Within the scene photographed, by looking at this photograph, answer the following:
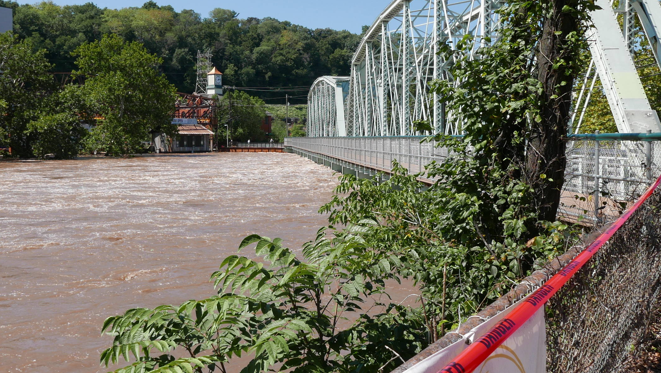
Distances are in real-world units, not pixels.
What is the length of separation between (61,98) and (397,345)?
56.7 meters

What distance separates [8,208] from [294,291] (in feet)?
57.2

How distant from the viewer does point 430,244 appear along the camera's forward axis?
4955mm

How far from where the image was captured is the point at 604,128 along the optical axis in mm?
23956

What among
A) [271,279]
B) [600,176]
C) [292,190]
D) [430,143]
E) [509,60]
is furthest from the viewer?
[292,190]

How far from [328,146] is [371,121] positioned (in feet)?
43.2

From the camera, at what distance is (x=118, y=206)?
61.3 feet

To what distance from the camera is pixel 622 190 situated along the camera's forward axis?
7.03m

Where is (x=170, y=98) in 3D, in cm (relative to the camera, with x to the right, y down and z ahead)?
(-1790, -987, 6776)

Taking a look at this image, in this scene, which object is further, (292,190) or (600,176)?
(292,190)

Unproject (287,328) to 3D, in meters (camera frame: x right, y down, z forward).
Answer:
(-0.21, 0.68, 2.92)

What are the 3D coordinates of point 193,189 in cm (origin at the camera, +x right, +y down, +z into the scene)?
(-558, 12, 2465)

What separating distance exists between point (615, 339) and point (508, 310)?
74.6 inches

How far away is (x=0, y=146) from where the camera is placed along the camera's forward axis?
50.6m

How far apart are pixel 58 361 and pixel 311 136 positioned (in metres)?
71.1

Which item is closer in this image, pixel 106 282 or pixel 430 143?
pixel 106 282

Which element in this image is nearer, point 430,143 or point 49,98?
point 430,143

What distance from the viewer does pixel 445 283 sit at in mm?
3711

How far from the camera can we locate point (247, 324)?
3226 millimetres

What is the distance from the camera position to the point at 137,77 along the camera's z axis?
62806 millimetres

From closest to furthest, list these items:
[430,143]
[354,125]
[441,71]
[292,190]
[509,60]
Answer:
[509,60]
[430,143]
[441,71]
[292,190]
[354,125]

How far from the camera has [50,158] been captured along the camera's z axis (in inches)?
2107

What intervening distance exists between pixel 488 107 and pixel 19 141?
53857 mm
